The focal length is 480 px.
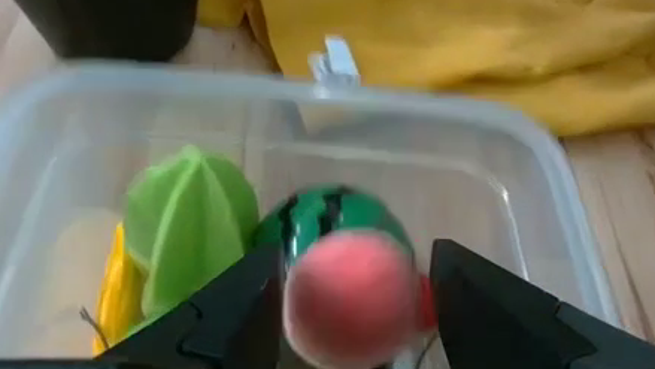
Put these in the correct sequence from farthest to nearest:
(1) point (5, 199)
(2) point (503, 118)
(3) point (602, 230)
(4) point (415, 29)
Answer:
(4) point (415, 29) > (3) point (602, 230) > (2) point (503, 118) > (1) point (5, 199)

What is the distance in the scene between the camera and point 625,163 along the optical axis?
268 mm

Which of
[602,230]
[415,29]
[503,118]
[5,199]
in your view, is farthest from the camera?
[415,29]

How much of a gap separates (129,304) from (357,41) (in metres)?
0.177

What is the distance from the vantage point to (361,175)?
0.235 m

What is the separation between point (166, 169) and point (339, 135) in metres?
0.059

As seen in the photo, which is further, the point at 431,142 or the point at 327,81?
the point at 327,81

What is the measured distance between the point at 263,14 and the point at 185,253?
0.166 m

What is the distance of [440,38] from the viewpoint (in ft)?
0.901

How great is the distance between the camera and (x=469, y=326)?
0.281 ft

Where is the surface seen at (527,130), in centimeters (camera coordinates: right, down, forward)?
(6.5, -1.8, 15.8)

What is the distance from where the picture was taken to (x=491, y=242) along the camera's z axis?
23.1 cm

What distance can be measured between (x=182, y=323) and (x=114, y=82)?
104 millimetres

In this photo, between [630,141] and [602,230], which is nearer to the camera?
[602,230]

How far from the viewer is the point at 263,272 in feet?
0.282

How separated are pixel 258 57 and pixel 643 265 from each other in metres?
0.226

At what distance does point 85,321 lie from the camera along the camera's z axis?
18.3 centimetres

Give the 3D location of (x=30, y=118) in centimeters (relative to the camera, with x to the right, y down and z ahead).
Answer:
(-8.8, -1.9, 14.1)

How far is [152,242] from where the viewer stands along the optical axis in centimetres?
14.7

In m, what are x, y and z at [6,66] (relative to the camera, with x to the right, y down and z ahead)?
(-0.167, -0.061, 0.247)

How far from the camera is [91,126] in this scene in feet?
0.517

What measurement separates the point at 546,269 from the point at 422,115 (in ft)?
0.203

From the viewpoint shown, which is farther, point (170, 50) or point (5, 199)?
point (170, 50)
